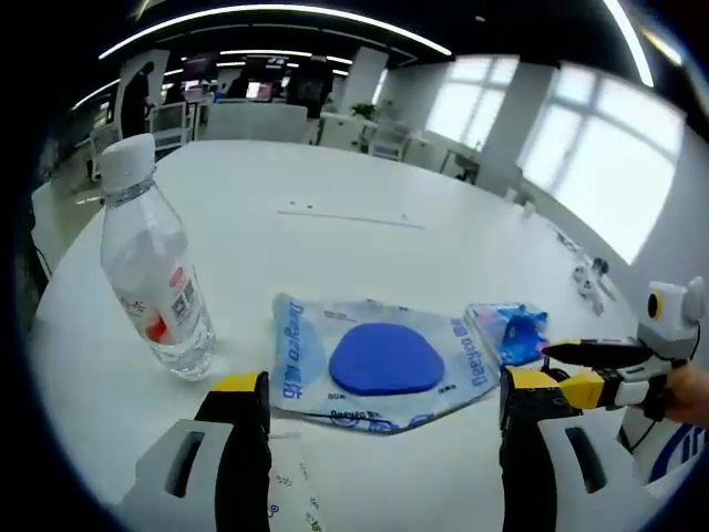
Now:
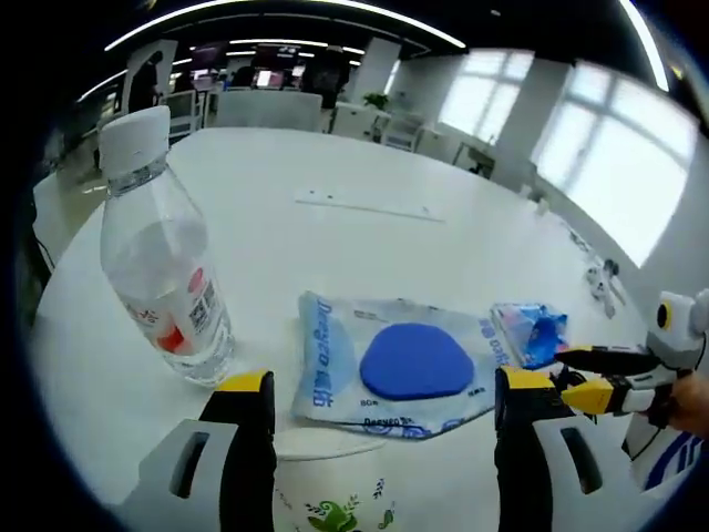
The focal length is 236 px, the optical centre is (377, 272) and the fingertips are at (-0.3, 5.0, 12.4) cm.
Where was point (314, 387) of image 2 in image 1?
[284, 380]
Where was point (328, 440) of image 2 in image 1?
[297, 430]
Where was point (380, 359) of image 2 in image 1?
[349, 356]
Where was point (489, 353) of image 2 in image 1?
[460, 351]
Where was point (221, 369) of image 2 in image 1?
[202, 363]
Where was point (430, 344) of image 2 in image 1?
[399, 342]
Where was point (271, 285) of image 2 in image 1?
[250, 289]
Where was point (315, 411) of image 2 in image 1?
[285, 402]
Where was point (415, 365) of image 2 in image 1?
[383, 362]
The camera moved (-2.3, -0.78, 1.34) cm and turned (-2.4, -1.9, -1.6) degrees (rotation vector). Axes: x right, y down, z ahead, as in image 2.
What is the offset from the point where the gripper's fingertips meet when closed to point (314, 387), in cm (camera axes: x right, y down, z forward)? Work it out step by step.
In image 1: (284, 380)
Lens distortion: too large to triangulate
Depth ≈ 14.8 cm
Right of the camera ≈ -4.5 cm
Down from the camera ≈ 8.0 cm
From the fingertips = (right, down, depth) - fingertips = (-4.5, 8.0, 14.8) - (-0.3, 5.0, 12.4) = (-4.2, 3.0, 2.4) cm
Between the fingers? no
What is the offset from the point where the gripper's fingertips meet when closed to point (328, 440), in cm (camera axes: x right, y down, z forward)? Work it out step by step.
In image 1: (297, 430)
Lens distortion: large, but it mostly cancels out here
Corrected for the turn = (297, 430) rotated by (2.4, 1.9, 1.6) degrees = (304, 412)
Disparity in y = 412 - 440 = -28 px
Pixels from centre = 412 - 272 = 140 px
Depth = (focal length · move down - pixels from centre · move ahead) / disparity = (236 · (-0.78) - 140 · 1.34) / (-28) = (-184.08 - 187.6) / (-28) = -371.68 / (-28) = 13.3 cm
Right of the camera ≈ -3.5 cm
Down from the camera ≈ 11.8 cm
From the fingertips = (right, down, depth) - fingertips = (-3.5, 11.8, 13.3) - (-0.3, 5.0, 12.4) = (-3.2, 6.8, 0.9) cm
Between the fingers? no
